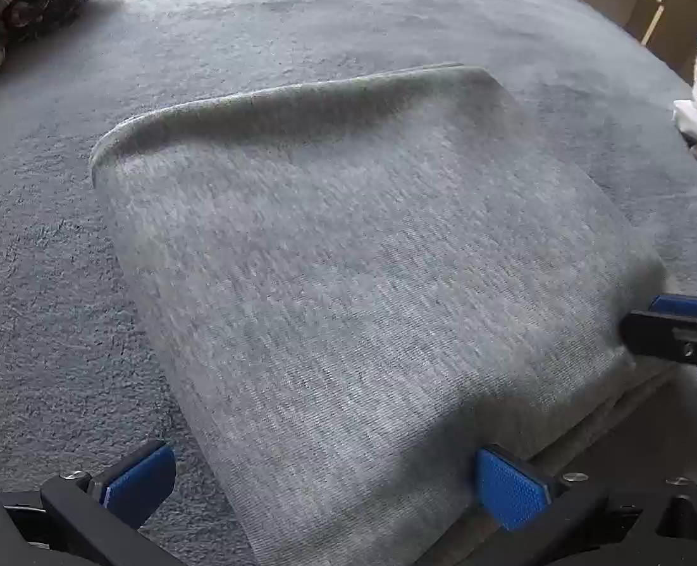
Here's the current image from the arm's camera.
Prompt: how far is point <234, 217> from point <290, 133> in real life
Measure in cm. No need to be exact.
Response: 6 centimetres.

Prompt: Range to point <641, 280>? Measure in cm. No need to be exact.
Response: 20 centimetres.

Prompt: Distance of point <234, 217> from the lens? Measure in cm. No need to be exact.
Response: 18 centimetres.

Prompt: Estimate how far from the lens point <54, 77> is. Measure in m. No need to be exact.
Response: 0.30 metres.

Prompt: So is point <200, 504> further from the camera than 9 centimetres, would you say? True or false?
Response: True.

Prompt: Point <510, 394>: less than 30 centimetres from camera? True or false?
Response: True.

